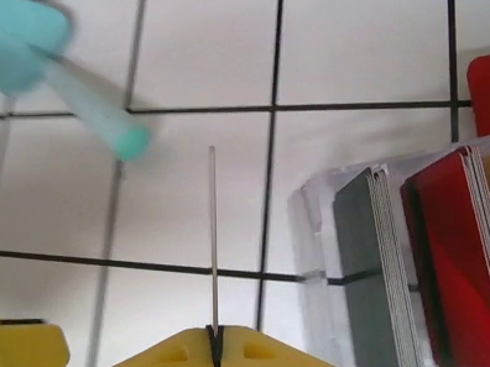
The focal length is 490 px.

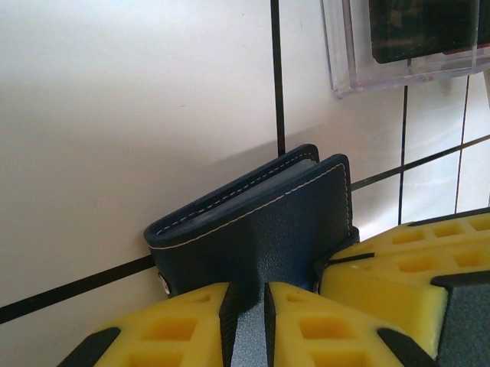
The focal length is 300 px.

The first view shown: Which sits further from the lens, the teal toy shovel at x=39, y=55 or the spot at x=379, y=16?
The teal toy shovel at x=39, y=55.
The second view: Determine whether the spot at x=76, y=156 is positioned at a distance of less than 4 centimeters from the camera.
No.
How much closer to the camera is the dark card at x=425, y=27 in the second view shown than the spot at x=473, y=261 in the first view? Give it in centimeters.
7.9 centimeters.
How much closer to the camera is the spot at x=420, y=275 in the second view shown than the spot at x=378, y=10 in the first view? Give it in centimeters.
21.8 centimeters.
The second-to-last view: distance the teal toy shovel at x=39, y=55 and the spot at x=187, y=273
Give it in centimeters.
Approx. 19.2 centimeters.
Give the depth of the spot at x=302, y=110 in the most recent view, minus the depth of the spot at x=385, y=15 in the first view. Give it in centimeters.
-17.5 centimeters.
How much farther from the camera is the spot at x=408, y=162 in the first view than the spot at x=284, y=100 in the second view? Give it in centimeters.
13.2 centimeters.
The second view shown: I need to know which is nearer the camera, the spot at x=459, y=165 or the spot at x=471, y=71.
The spot at x=471, y=71.
